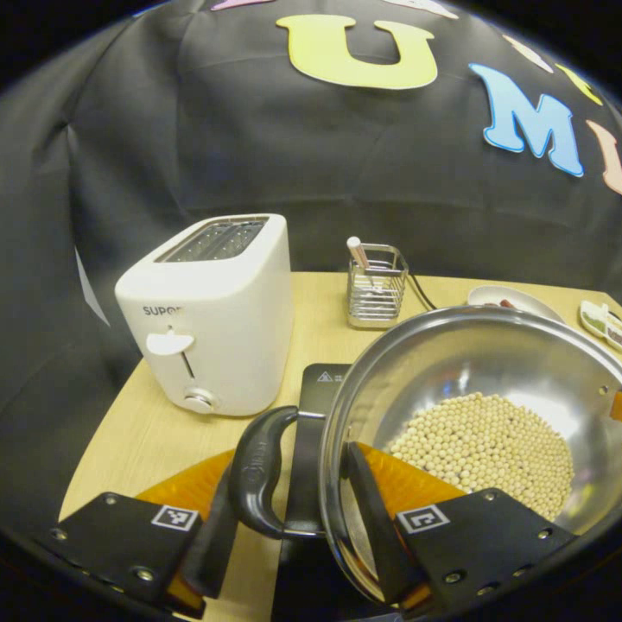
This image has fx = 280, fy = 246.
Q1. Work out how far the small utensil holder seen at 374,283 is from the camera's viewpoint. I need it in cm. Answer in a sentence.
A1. The camera sees the small utensil holder seen at 374,283 at a depth of 38.0cm.

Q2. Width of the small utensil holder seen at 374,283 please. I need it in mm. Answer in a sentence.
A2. The width of the small utensil holder seen at 374,283 is 83mm.

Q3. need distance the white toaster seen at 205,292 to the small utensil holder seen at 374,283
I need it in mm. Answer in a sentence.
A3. The Euclidean distance from the white toaster seen at 205,292 to the small utensil holder seen at 374,283 measures 267mm.

